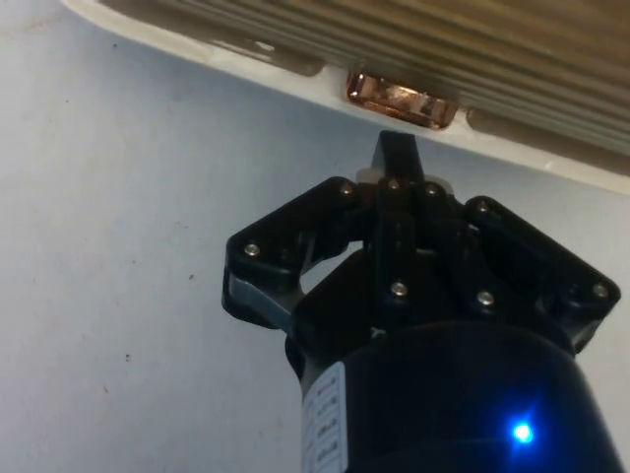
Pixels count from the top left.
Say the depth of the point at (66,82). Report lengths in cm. 37.2 cm.
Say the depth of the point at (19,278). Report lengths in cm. 41.5 cm.
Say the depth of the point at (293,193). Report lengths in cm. 39.8 cm.
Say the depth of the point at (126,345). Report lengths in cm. 43.4 cm.
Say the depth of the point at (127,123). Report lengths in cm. 38.1 cm.
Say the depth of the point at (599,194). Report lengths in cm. 39.9 cm.
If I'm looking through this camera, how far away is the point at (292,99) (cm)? 37.7 cm.
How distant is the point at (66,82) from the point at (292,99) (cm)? 13.9 cm.
